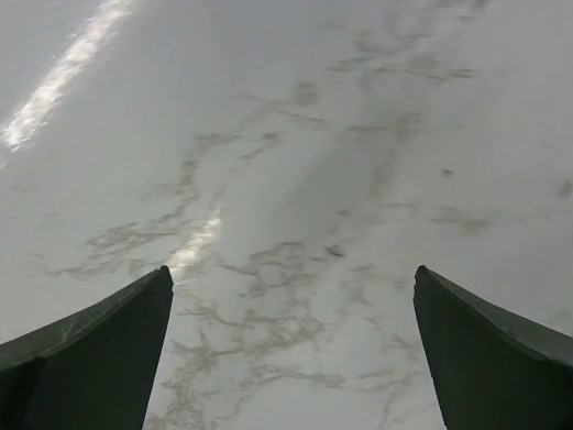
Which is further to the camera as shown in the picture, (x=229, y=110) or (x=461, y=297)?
(x=229, y=110)

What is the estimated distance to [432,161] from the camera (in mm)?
251

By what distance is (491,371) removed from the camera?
9.0cm

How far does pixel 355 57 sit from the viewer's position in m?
0.230

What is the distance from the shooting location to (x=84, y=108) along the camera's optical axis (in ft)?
0.752

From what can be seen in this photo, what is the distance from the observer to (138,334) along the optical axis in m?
0.118

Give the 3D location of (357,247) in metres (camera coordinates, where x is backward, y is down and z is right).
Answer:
(-0.266, 0.020, 0.044)

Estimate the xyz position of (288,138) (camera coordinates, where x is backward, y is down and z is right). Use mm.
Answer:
(-241, -43, 1)

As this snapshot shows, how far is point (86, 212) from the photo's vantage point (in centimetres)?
24.7

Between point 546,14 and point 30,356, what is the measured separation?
276 mm

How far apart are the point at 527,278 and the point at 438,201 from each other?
0.088 metres

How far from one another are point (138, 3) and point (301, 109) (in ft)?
0.320

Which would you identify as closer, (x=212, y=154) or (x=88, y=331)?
(x=88, y=331)

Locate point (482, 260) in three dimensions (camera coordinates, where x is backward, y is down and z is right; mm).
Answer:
(-274, 29, 127)

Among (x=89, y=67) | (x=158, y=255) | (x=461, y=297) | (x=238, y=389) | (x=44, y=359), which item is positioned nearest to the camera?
(x=44, y=359)

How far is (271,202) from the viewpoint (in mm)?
253

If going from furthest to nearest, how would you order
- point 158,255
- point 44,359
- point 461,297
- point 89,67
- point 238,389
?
point 238,389, point 158,255, point 89,67, point 461,297, point 44,359

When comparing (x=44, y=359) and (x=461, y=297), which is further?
(x=461, y=297)

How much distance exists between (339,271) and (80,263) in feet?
0.512

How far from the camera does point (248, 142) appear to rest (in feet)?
0.790

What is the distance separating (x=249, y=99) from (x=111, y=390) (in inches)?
6.67

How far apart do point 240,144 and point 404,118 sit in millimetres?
94

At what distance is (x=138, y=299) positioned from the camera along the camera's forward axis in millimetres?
118
